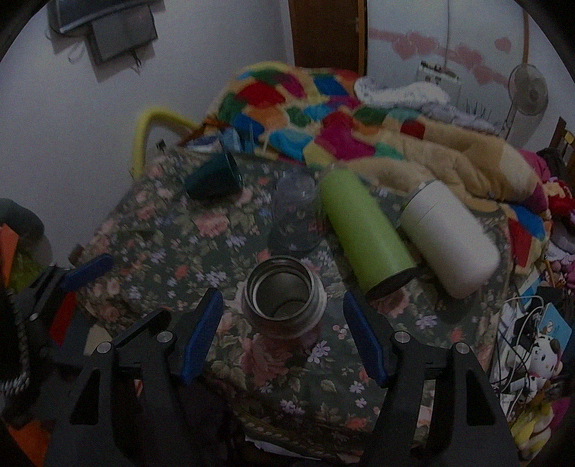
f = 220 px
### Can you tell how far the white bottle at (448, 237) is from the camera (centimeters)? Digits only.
19.5

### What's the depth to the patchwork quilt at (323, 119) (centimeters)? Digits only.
67.5

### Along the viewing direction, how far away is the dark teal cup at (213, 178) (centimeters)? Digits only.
33.4

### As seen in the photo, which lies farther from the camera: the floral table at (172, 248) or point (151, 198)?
point (151, 198)

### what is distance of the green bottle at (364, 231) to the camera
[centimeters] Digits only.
23.2

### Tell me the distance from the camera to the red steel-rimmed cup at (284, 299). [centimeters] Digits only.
15.7

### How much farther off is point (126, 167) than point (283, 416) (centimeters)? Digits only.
78.1

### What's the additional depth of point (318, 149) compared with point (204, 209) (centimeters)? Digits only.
16.8

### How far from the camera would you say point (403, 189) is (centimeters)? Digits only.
47.2

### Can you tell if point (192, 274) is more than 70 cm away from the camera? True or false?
False

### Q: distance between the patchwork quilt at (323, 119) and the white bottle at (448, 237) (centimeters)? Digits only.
62.9

